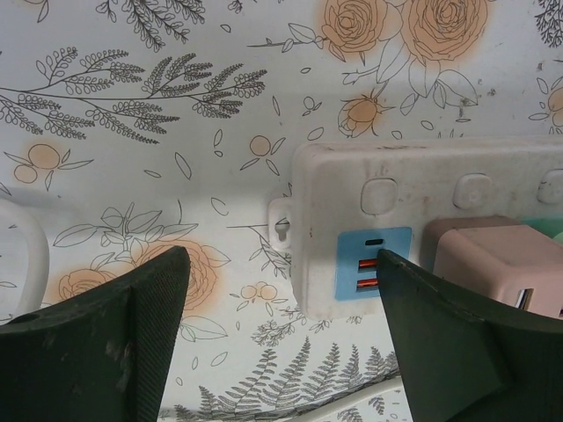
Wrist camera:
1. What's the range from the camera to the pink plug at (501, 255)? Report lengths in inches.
Estimated at 4.4 inches.
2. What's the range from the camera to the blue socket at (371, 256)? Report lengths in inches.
Estimated at 5.9 inches.
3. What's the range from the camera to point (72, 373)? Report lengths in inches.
Estimated at 2.7 inches.
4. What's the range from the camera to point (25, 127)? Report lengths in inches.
Estimated at 5.4 inches.
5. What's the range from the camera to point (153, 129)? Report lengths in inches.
Estimated at 5.7 inches.
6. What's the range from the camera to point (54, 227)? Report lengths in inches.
Estimated at 6.0 inches.
